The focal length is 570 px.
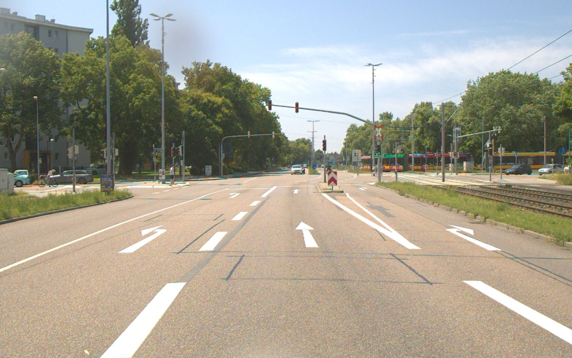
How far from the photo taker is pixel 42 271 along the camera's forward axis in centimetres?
890

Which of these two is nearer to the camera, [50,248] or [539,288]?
[539,288]

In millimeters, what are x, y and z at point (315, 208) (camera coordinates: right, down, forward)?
(1056, 1005, 20515)

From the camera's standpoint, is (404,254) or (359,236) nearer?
(404,254)

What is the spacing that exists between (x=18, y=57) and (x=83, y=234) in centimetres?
6412

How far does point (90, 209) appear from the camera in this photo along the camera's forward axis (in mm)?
22854

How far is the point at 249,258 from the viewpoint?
381 inches

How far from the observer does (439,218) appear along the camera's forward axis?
17518mm

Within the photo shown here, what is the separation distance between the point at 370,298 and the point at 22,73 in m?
72.2

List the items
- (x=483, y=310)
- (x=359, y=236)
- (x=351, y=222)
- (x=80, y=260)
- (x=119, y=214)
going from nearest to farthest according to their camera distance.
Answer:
(x=483, y=310) < (x=80, y=260) < (x=359, y=236) < (x=351, y=222) < (x=119, y=214)

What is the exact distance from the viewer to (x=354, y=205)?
75.0 feet

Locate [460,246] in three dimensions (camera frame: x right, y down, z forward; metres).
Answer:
(3.47, 1.28, 11.47)

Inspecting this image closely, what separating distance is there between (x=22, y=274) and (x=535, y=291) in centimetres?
729

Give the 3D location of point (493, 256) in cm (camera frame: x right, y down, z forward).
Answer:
(366, 131, 1019)

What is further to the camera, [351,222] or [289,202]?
[289,202]

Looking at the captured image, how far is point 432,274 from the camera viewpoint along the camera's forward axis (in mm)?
8327

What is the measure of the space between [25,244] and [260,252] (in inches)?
224

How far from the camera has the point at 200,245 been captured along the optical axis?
11.4 m

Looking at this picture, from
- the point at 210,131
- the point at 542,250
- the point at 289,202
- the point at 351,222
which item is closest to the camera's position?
the point at 542,250

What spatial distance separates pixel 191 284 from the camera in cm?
748

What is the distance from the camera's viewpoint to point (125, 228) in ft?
48.9

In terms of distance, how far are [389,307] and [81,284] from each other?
4191 mm

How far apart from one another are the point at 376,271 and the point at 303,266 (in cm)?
111
